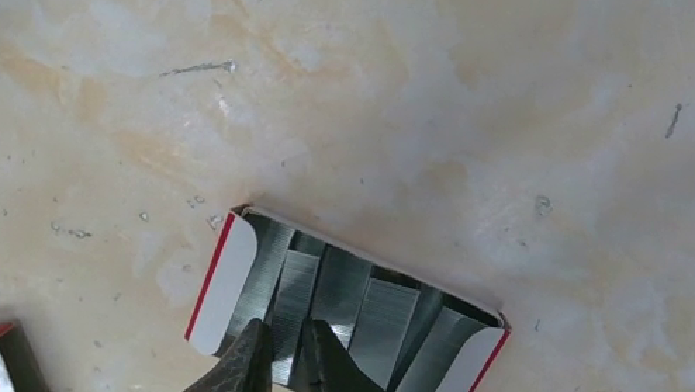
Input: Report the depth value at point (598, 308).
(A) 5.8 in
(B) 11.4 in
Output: (A)
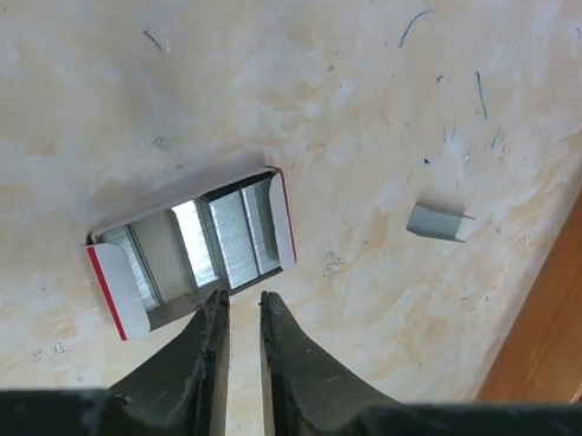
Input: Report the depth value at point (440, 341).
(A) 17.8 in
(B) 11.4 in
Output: (B)
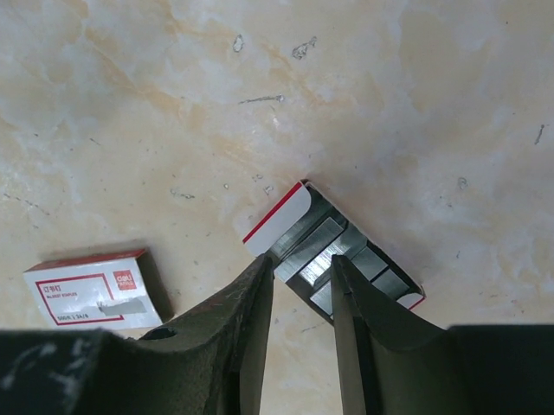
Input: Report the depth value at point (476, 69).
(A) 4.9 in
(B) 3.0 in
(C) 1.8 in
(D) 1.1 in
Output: (A)
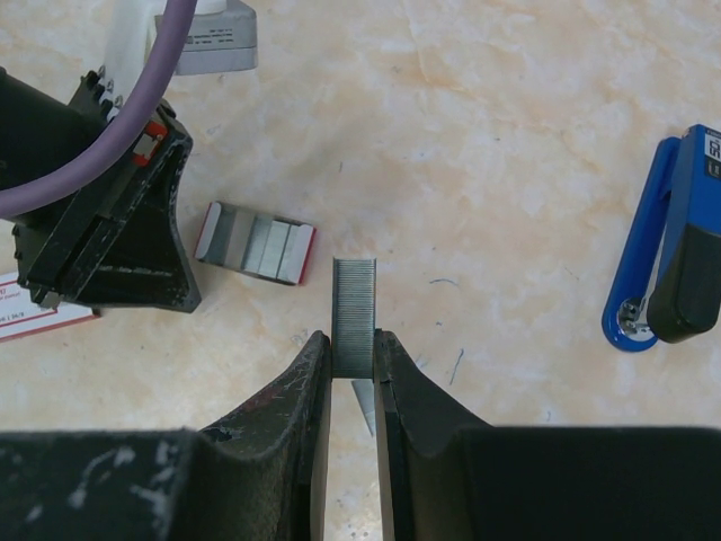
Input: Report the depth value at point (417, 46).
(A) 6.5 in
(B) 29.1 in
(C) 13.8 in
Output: (C)
